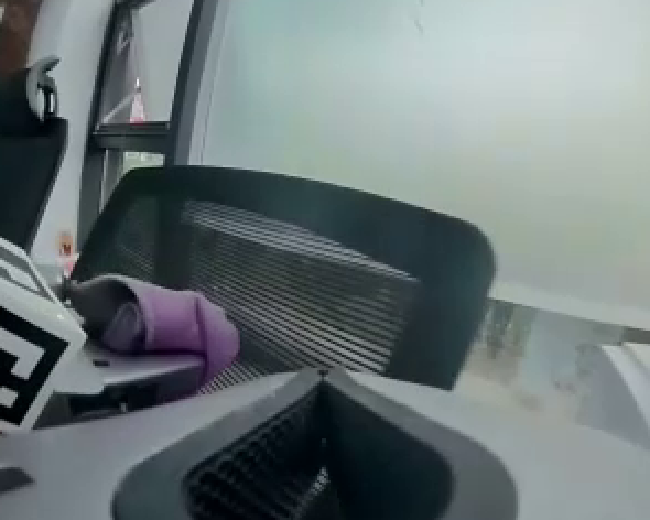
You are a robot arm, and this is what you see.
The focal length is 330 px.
Query: Find the depth of point column 155, row 113. I need it in cm. A rough figure will do. Use a full sentence.
Result: The camera is separated from point column 155, row 113 by 144 centimetres.
Query: Find the depth of point column 208, row 71. I need it in cm. A rough figure will do. Use a full sentence.
Result: The camera is separated from point column 208, row 71 by 110 centimetres.
Query: Find the depth of point column 532, row 325. I need it in cm. A rough figure will do. Use a full sentence.
Result: The camera is separated from point column 532, row 325 by 72 centimetres.
Query: Find the depth of point column 20, row 172. I need it in cm. A rough figure will do. Use a full sentence.
Result: The camera is separated from point column 20, row 172 by 54 centimetres.
